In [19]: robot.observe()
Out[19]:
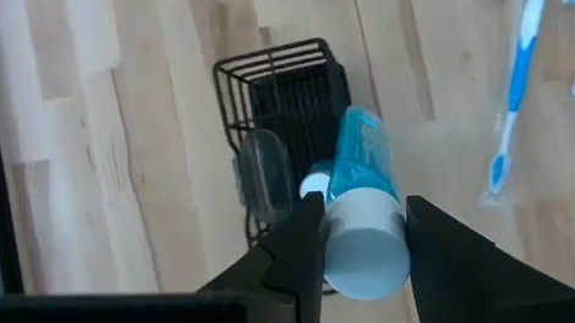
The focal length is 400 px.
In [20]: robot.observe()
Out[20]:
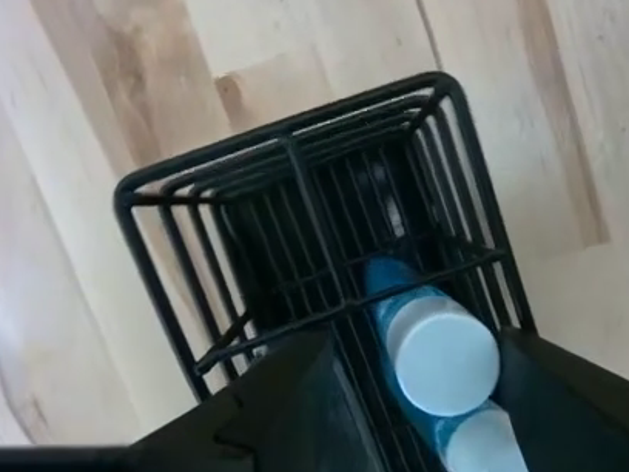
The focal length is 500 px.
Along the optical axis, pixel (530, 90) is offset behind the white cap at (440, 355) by 3.4in.
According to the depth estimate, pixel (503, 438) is 3.9in from the camera.
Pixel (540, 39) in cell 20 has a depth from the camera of 7.2in.
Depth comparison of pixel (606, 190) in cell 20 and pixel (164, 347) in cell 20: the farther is pixel (164, 347) in cell 20.
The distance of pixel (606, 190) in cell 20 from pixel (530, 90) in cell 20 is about 1.9in.
